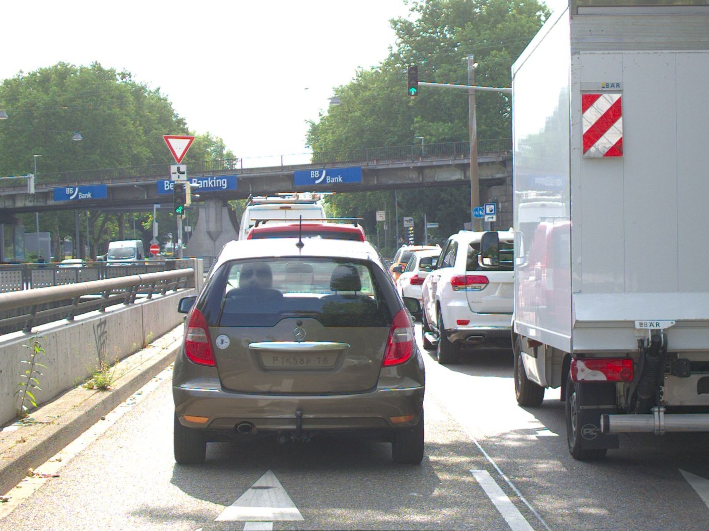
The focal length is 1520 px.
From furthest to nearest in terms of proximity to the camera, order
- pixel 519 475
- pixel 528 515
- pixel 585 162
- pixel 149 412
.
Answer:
pixel 149 412
pixel 519 475
pixel 585 162
pixel 528 515

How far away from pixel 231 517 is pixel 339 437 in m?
1.74

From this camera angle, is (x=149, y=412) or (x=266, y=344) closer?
(x=266, y=344)

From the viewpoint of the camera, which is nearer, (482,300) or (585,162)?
(585,162)

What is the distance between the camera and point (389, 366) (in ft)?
33.5

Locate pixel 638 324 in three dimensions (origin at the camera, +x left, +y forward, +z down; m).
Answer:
(-1.79, 9.60, 0.37)

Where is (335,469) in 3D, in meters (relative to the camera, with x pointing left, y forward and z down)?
(0.13, 10.51, 1.40)

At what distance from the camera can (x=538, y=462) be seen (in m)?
10.8

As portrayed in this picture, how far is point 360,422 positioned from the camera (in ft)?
33.4

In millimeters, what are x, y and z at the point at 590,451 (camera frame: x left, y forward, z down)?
(-1636, 10579, 1285)

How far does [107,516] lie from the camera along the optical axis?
8.52 m

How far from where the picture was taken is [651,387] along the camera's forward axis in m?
9.84

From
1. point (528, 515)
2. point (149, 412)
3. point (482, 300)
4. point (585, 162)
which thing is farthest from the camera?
point (482, 300)

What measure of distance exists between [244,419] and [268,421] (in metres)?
0.16

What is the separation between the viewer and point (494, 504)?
29.8 ft

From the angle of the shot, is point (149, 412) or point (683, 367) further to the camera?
point (149, 412)

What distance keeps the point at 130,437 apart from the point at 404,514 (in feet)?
13.3

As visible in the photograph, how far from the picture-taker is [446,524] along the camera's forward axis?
8496 mm

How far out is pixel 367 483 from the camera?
9858 millimetres

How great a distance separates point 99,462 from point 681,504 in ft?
13.4

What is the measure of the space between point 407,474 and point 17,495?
2633mm

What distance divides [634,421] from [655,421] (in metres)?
0.13

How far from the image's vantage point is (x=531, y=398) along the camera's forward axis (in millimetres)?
14659
